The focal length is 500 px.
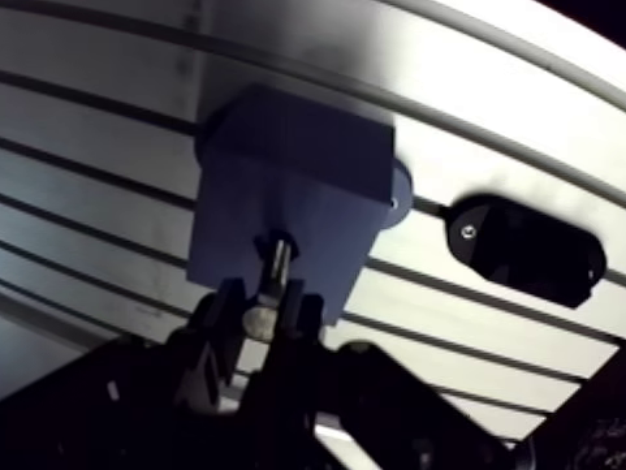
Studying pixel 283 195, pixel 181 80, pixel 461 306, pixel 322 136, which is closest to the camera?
pixel 283 195

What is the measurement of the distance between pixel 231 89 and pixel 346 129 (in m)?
0.065

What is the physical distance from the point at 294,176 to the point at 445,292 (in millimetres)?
156

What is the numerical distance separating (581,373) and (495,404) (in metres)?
0.076

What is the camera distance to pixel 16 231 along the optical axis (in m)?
0.334

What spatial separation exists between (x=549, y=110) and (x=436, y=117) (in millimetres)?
58

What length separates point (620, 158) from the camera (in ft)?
0.739

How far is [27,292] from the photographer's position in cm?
38.4

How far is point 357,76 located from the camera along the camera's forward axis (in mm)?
228

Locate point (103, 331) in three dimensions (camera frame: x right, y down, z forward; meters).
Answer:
(-0.177, 0.079, 0.388)

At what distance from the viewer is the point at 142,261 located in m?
0.328

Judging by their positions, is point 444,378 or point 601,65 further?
point 444,378

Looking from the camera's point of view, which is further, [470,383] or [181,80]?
[470,383]

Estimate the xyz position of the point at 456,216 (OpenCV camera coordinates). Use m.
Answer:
(0.076, -0.010, 0.258)

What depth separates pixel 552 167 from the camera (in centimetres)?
24.5

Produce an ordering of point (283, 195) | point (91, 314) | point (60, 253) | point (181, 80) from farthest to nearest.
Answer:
1. point (91, 314)
2. point (60, 253)
3. point (181, 80)
4. point (283, 195)

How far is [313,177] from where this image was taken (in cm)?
18.8

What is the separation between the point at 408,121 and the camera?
0.239 m

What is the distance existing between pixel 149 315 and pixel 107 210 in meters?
0.097

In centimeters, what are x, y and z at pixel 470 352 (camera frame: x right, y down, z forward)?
(11.2, 8.4, 33.7)

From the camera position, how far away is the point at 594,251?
0.822ft

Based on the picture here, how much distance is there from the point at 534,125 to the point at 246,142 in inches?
5.50

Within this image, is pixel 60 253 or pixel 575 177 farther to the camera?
pixel 60 253
